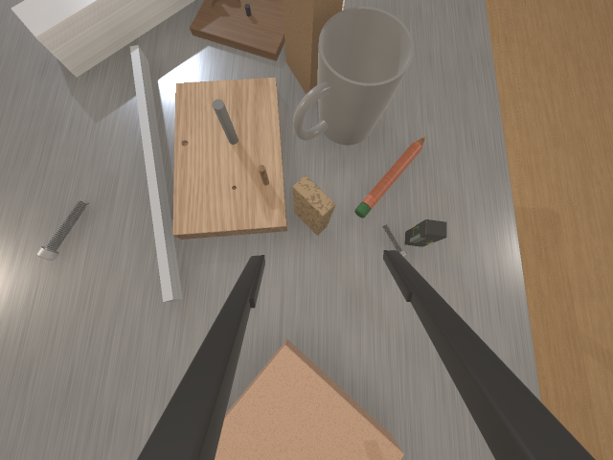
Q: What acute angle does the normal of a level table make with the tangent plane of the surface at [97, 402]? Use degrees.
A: 90
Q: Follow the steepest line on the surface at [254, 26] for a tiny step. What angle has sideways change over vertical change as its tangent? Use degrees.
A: 90
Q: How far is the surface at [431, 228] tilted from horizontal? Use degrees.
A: 2
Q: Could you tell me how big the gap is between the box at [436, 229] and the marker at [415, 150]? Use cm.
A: 4.3
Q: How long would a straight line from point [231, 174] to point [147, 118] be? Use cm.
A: 11.4
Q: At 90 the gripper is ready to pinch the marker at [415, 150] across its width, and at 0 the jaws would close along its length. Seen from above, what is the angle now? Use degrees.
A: 47
